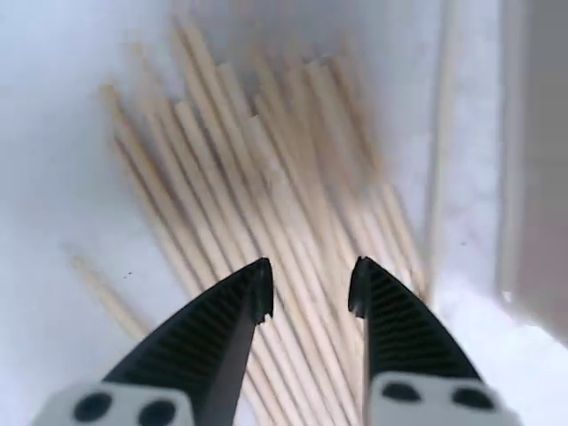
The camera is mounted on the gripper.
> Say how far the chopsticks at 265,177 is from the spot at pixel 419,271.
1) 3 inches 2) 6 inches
1) 3 inches
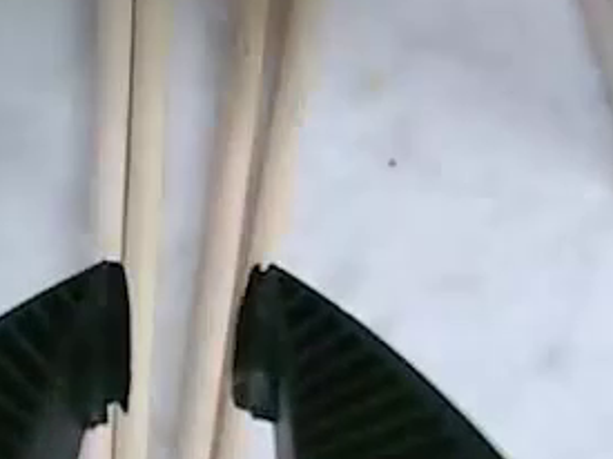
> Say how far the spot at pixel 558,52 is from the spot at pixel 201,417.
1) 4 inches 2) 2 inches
1) 4 inches
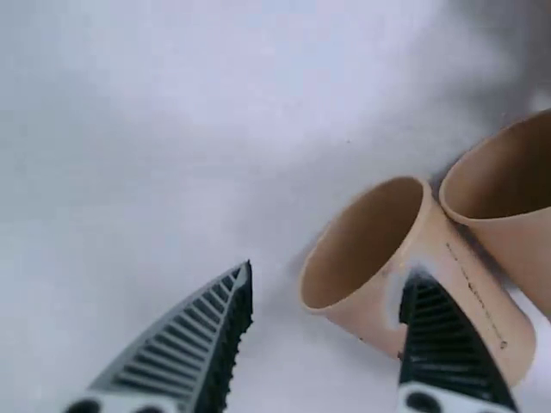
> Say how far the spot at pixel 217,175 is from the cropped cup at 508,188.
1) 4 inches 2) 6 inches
2) 6 inches
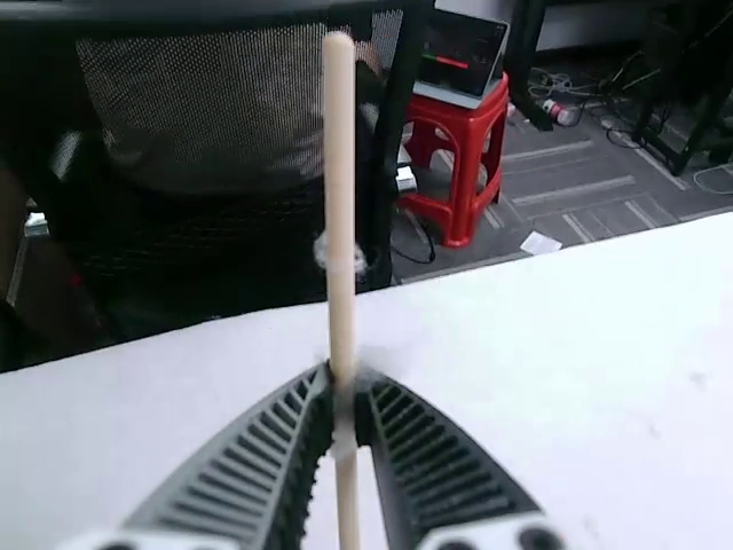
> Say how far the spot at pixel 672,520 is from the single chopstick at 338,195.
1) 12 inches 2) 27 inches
1) 12 inches
